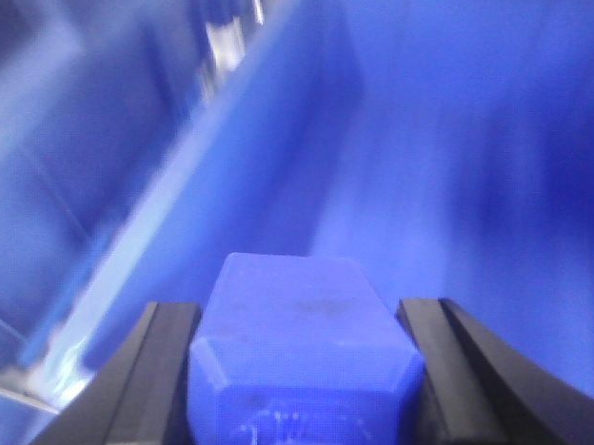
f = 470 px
Let me know the depth of the spot at (566, 57).
48.3 centimeters
Is the camera more than 30 centimeters away from the spot at (486, 264)? (yes/no)
yes
At what distance from the camera does the spot at (10, 229) appear?
34.4 centimeters
the spot at (152, 294) vs the spot at (456, 171), which is further away
the spot at (456, 171)
